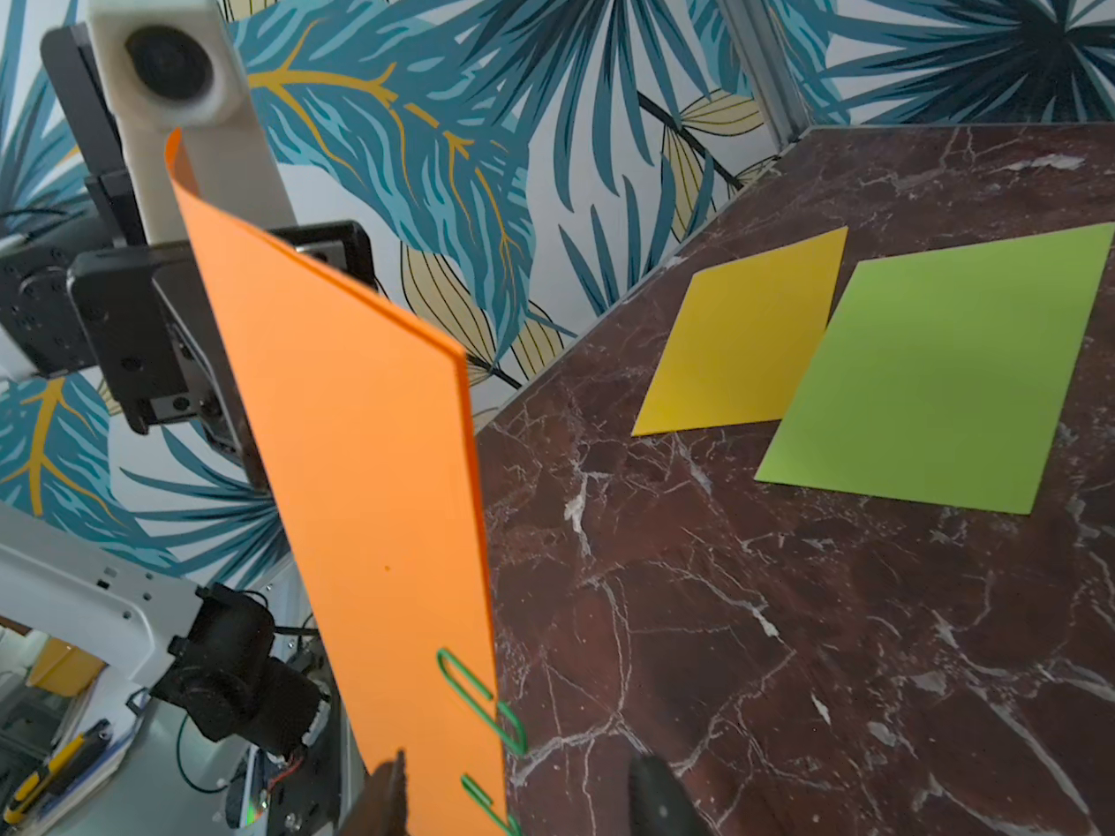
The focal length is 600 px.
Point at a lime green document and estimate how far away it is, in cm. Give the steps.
Pixel: (921, 417)
Endpoints: (830, 320), (1067, 390)
Apparent size = √((1067 − 830)² + (390 − 320)²) = 247 px
Physical size ≈ 15.7 cm
Distance = focal length × physical size / apparent size = 600 × 15.7 / 247 = 38.1 cm
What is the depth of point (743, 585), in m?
0.369
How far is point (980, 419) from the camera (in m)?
0.342
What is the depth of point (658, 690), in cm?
36.0
